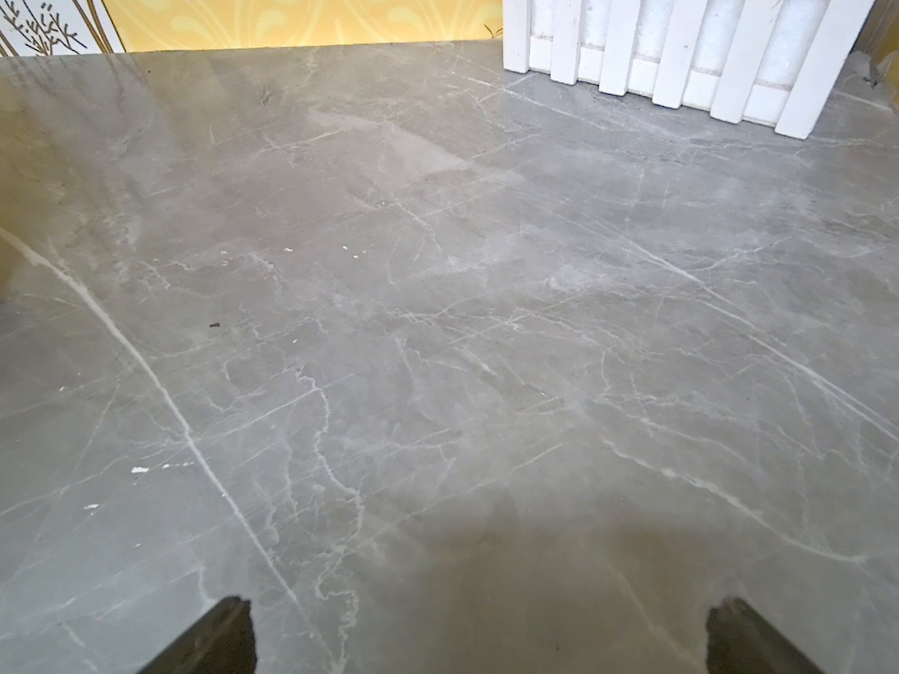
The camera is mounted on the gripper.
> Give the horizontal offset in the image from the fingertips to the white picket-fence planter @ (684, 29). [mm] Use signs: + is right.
120
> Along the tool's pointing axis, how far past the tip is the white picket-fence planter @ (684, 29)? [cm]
25.9
